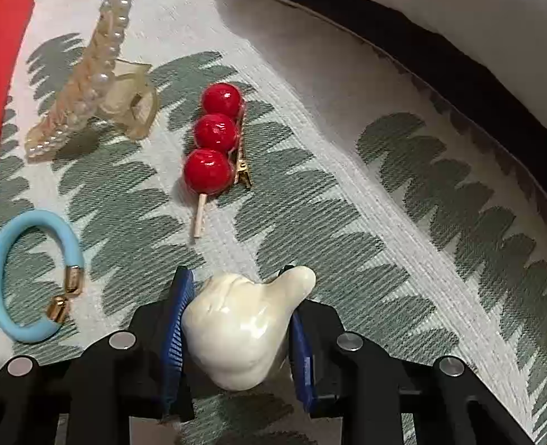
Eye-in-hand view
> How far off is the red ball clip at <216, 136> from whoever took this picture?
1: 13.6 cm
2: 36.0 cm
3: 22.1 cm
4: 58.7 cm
1
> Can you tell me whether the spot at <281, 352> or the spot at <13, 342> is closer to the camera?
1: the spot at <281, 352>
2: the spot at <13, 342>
1
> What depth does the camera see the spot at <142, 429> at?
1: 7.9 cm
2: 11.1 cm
2
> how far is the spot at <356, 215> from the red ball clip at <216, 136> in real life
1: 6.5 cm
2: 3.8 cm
1
